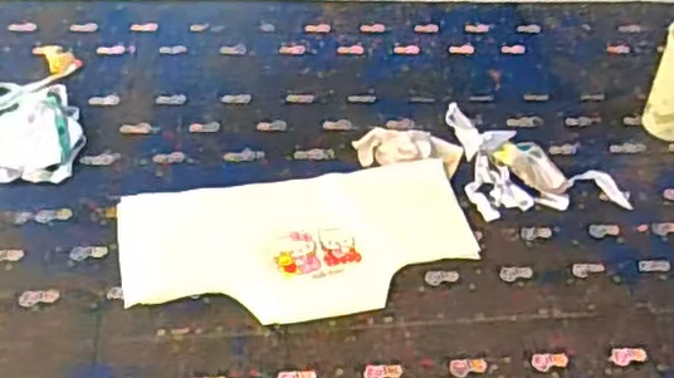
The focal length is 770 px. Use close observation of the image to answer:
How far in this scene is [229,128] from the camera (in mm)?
891

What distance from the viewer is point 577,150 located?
35.84 inches

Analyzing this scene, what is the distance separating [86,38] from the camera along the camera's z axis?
99.3 centimetres

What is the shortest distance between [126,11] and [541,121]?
0.570 meters

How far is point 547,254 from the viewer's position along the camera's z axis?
790 mm

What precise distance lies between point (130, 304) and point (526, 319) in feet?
1.205

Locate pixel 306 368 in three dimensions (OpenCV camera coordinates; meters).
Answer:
(-0.027, 0.155, 0.669)

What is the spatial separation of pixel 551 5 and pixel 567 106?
26.0 cm

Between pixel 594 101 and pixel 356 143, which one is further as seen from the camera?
pixel 594 101

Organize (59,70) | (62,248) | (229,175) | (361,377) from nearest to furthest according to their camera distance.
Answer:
(361,377) → (62,248) → (229,175) → (59,70)

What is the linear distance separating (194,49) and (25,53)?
0.678 feet

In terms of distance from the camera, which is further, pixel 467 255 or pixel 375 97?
pixel 375 97

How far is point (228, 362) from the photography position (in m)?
0.669

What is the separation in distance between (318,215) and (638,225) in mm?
347

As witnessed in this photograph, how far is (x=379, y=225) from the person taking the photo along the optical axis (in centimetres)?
77.4

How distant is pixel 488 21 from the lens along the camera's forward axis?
3.627 ft

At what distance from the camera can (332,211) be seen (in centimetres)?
77.6

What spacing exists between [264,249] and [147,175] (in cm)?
17.4

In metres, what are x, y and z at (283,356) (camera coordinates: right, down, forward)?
(-0.047, 0.146, 0.676)

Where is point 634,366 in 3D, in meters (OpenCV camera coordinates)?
(0.269, 0.160, 0.699)

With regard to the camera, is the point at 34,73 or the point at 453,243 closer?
the point at 453,243

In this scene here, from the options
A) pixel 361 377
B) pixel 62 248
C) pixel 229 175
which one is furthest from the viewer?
pixel 229 175

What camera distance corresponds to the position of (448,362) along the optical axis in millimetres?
686
